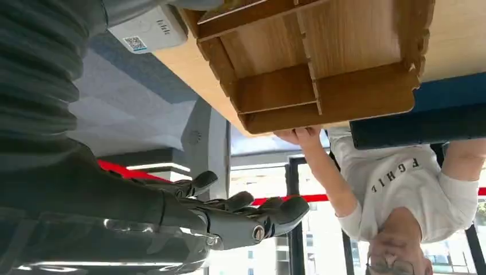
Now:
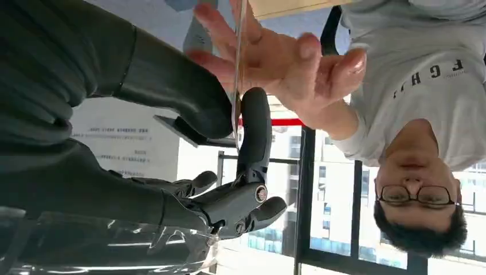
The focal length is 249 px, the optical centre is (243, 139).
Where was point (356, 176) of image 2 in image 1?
[345, 247]
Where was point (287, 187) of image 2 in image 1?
[276, 259]
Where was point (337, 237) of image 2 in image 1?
out of view
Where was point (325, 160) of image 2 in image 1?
[311, 231]
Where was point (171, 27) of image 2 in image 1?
[164, 113]
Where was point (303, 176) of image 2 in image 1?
[293, 246]
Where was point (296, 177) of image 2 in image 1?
[285, 248]
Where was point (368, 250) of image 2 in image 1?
out of view
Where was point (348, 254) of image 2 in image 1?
out of view
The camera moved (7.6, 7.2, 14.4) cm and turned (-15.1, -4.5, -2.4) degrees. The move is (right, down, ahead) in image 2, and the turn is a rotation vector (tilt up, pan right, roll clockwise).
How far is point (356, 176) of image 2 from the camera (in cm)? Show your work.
Match in image 1: (345, 247)
Lens distortion: small
Corrected for the turn = (345, 247) rotated by (15.1, 4.5, 2.4) degrees = (357, 182)
Parallax in y = 182 - 176 = 6 px, too small to triangulate
Depth ≈ 327.4 cm
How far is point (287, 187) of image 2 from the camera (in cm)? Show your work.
Match in image 1: (276, 259)
Lens distortion: small
Corrected for the turn = (276, 259) rotated by (15.1, 4.5, 2.4) degrees = (289, 188)
Parallax in x = 289 - 287 = 2 px, too small to triangulate
Depth ≈ 365.3 cm
